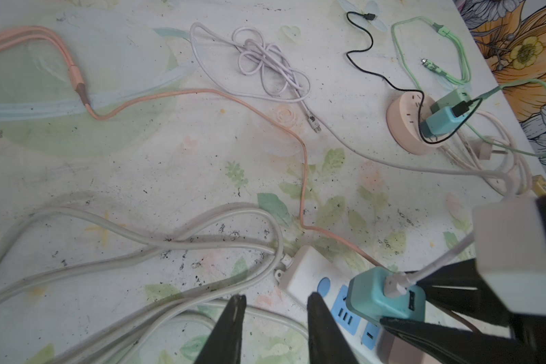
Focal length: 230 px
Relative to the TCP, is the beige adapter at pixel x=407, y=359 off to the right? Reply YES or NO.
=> YES.
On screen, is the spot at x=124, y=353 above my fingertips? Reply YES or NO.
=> NO.
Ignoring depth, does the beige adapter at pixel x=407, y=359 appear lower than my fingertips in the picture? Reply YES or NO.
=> YES.
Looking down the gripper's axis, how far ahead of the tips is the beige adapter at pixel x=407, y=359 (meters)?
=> 0.05 meters.
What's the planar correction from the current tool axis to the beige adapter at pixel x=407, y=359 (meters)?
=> 0.12 meters to the right; 0.14 meters down.
